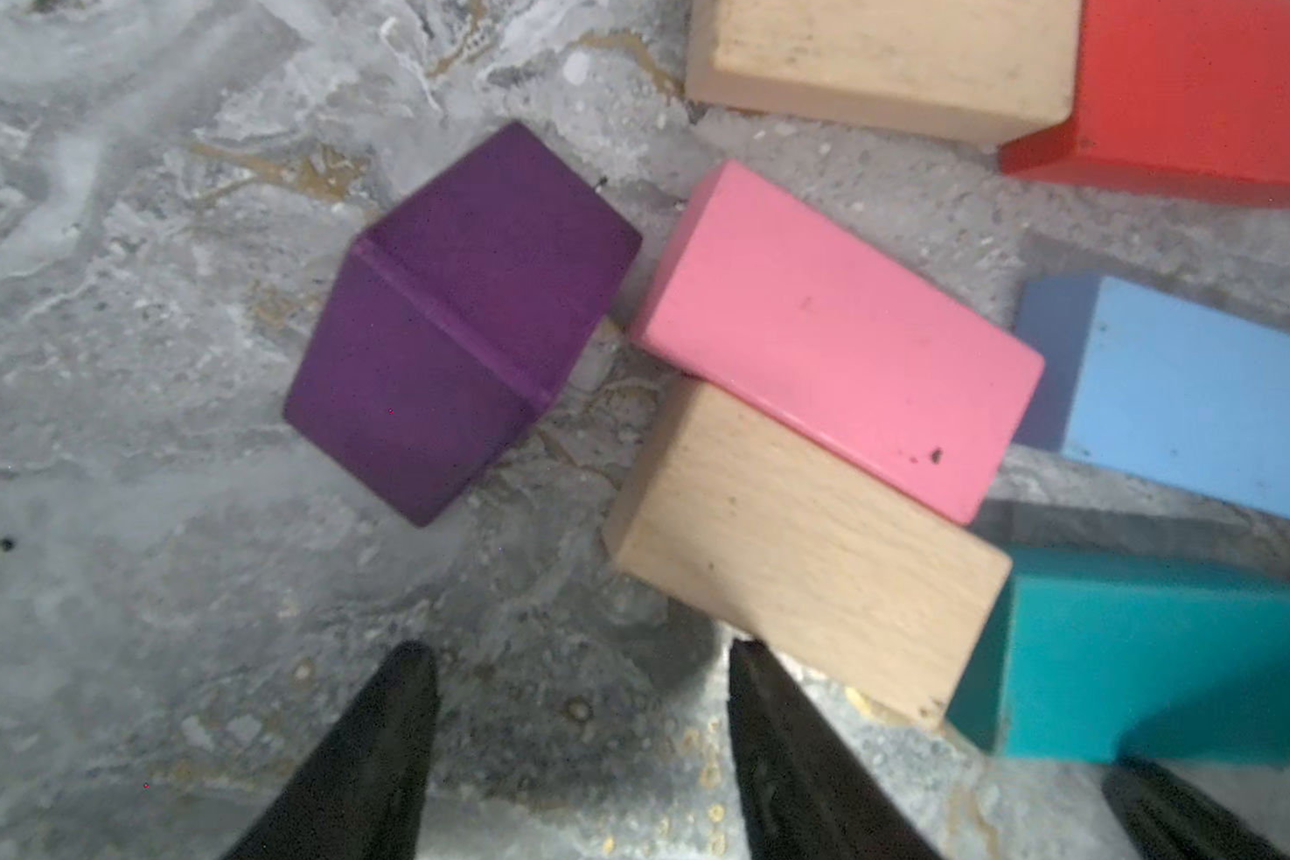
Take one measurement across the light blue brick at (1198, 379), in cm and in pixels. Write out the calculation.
Physical size ~ 2.9 cm
Edges: (1169, 486), (1217, 310)
Size in the image = sqrt((1217 - 1169)**2 + (486 - 310)**2) = 182 px
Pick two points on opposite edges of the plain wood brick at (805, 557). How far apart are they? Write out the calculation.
Physical size ~ 2.8 cm
Edges: (760, 638), (857, 468)
Size in the image = sqrt((857 - 760)**2 + (638 - 468)**2) = 196 px
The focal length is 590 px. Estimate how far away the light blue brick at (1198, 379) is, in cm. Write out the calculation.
Depth = focal length * physical size / size in the image = 590 * 2.9 / 182 = 9.4 cm
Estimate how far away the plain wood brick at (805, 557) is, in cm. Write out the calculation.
Depth = focal length * physical size / size in the image = 590 * 2.8 / 196 = 8.4 cm
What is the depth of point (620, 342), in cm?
10.0
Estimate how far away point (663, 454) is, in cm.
8.7
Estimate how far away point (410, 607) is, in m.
0.10
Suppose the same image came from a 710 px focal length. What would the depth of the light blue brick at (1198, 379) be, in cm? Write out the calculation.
Depth = focal length * physical size / size in the image = 710 * 2.9 / 182 = 11.3 cm
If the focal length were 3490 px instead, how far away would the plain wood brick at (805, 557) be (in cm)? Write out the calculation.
Depth = focal length * physical size / size in the image = 3490 * 2.8 / 196 = 49.9 cm
